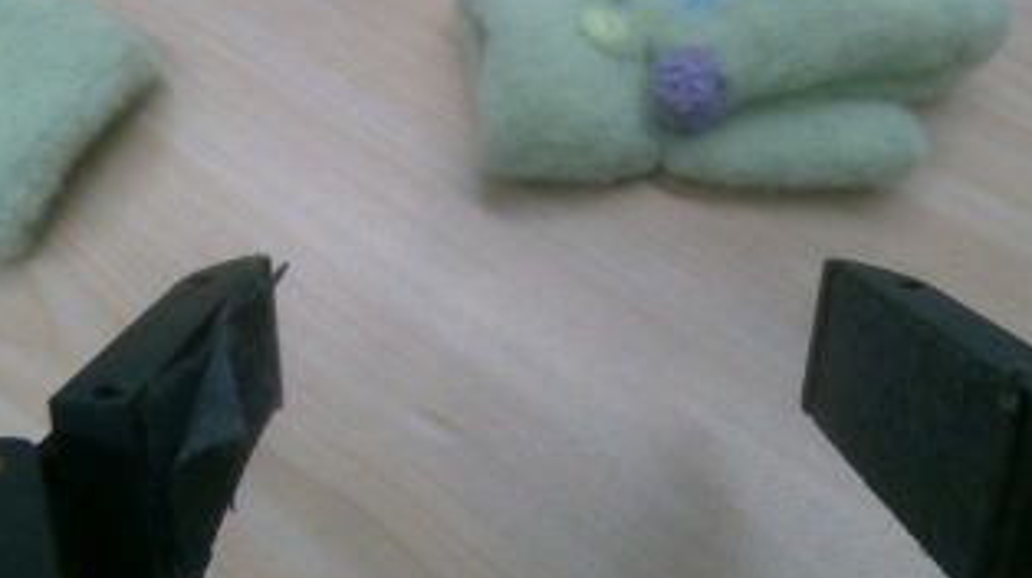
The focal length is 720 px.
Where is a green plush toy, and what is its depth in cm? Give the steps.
Pixel: (754, 14)
Endpoints: (458, 19), (1007, 19)
Size in the image = 1007 − 458 = 549 px
Actual size ≈ 11.1 cm
Depth = focal length × actual size / size in the image = 720 × 11.1 / 549 = 14.6 cm
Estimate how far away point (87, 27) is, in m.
0.159
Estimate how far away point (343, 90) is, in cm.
16.8
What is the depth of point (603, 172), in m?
0.144
